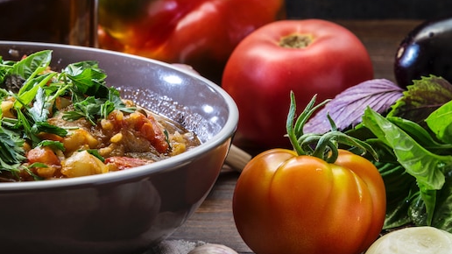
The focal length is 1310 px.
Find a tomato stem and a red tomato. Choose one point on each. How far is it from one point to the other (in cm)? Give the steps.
Tomato stem: at (320, 140), depth: about 58.8 cm
Red tomato: at (309, 208), depth: about 57.4 cm
Gap across the image: about 3.0 cm
Depth gap = 58.8 - 57.4 = 1.4 cm
Total distance = sqrt(gap across the image^2 + depth gap^2) = sqrt(3.0^2 + 1.4^2) = 3.3 cm
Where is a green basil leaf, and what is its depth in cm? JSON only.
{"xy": [406, 151], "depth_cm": 60.5}
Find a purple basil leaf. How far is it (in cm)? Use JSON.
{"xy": [355, 105], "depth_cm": 68.2}
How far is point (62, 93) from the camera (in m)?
0.605
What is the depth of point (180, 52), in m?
0.886
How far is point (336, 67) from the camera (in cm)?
75.9
